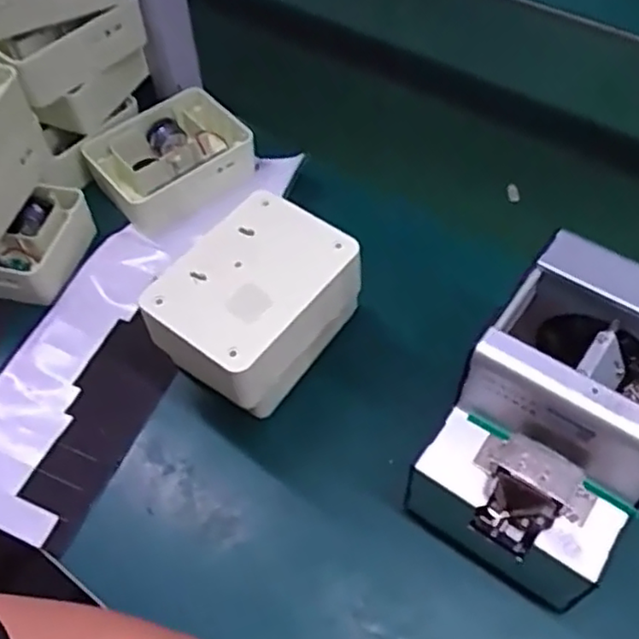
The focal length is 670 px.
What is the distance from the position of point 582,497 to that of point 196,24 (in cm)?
62.1

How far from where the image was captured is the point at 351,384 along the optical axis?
571mm

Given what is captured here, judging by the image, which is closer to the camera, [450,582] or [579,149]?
[450,582]

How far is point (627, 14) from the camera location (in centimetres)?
100.0

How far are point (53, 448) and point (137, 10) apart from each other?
0.409 metres

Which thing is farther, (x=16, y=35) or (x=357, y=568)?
(x=16, y=35)

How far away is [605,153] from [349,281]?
1.511ft

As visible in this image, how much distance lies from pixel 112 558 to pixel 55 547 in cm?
4.3

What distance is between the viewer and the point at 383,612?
1.502ft

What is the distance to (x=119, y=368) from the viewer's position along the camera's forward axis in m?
0.576

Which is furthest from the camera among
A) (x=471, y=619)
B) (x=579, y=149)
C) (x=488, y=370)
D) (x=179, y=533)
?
(x=579, y=149)

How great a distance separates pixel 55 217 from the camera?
614 mm

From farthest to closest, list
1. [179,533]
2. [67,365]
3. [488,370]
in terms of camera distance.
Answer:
[67,365]
[179,533]
[488,370]

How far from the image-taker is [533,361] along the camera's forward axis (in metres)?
0.394

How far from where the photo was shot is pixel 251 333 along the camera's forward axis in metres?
0.454

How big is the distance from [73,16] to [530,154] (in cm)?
53.2

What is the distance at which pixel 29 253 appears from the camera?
0.590m

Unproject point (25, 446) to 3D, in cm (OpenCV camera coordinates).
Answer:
(-22.9, 9.9, 52.3)

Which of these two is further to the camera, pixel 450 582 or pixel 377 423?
pixel 377 423

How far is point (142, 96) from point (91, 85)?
0.075m

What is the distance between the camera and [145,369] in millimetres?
575

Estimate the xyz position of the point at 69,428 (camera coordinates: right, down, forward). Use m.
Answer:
(-0.199, 0.087, 0.538)

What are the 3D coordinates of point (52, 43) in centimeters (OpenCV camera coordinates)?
(-23.5, -24.2, 59.3)
